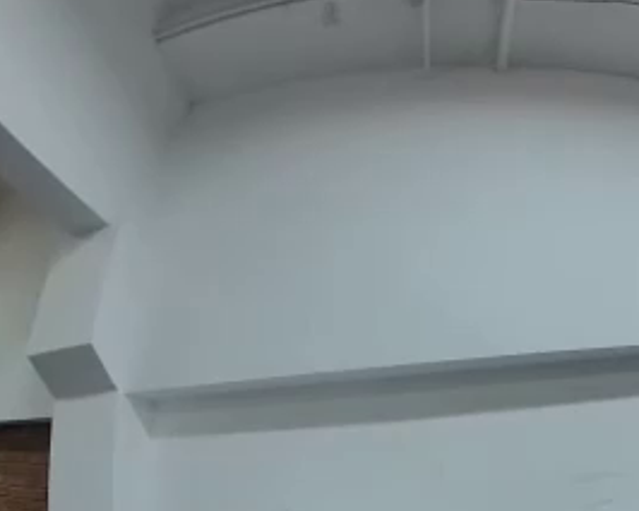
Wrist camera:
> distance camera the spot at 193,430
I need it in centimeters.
135.8 cm
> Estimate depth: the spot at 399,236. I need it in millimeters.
1356 mm
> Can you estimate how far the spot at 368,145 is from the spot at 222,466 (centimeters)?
145.0 cm
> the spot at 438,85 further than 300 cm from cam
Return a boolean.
false
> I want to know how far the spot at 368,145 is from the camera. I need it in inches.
66.4 in
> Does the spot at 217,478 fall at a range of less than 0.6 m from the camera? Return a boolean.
false
